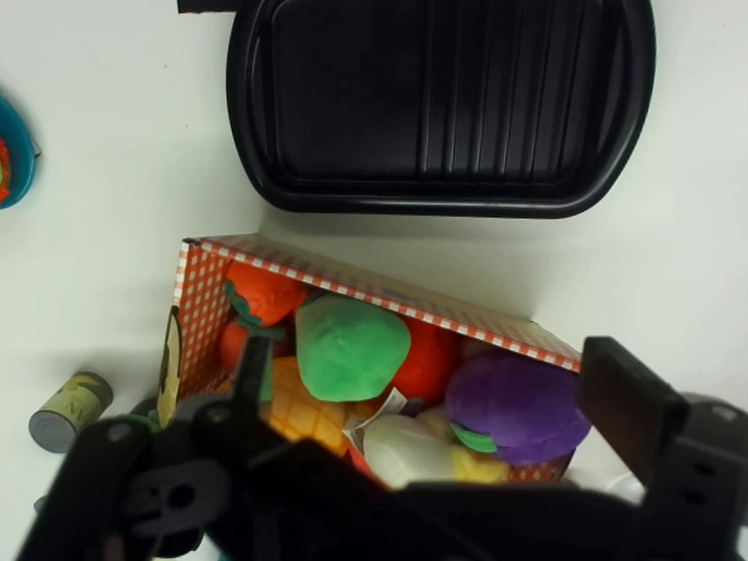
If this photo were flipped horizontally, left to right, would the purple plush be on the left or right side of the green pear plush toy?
left

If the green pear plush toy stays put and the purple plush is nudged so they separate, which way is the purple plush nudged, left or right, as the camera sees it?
right

